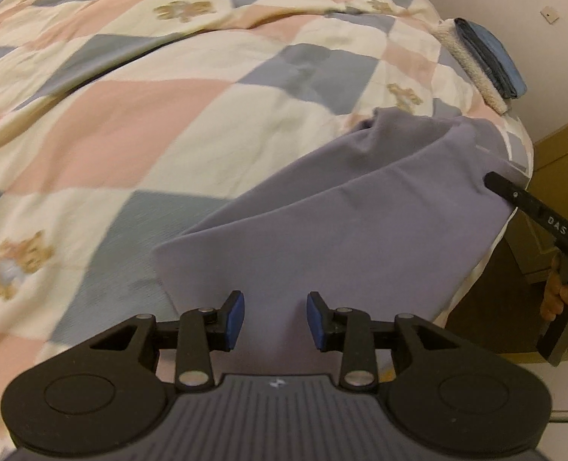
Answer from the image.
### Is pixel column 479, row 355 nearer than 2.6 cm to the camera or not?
no

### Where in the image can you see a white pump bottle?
This image doesn't seem to have a white pump bottle in it.

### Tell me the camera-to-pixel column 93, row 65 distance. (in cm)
Looks like 21 cm.

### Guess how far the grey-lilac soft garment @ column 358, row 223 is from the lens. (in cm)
The grey-lilac soft garment @ column 358, row 223 sits about 19 cm away.

